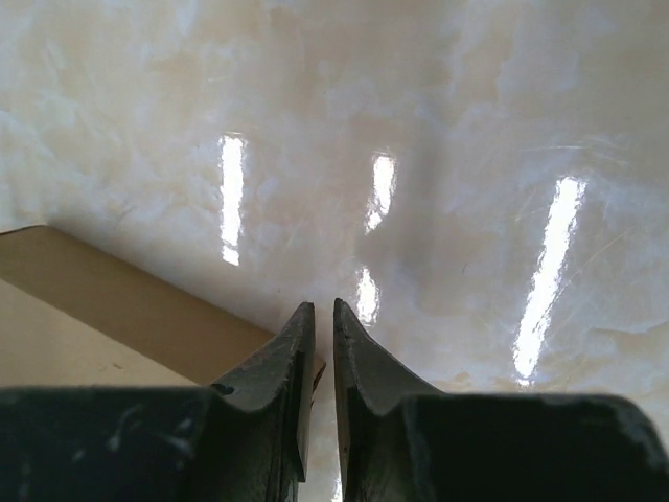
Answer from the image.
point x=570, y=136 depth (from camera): 148 mm.
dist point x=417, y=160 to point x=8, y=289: 186 mm.
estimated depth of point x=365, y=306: 190 mm.
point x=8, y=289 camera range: 179 mm.
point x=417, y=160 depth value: 166 mm.
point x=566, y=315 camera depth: 165 mm.
